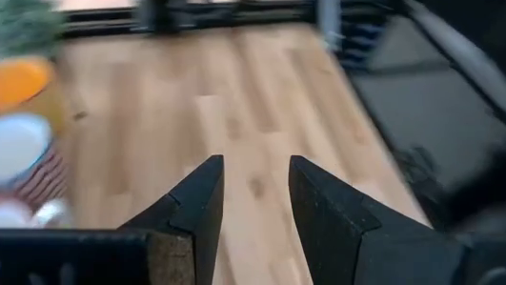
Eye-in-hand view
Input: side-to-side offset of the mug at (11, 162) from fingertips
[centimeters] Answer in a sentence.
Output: With respect to the gripper tips, the lateral displacement of the mug at (11, 162) is 24.2 cm to the left.
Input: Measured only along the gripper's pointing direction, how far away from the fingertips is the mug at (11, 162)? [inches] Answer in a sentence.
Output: Along where the gripper points, the separation between its tips and the mug at (11, 162) is 7.4 in.
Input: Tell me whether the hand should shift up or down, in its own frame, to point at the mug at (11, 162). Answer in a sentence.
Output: In the gripper's frame, pointing straight at the mug at (11, 162) requires the gripper to move down.
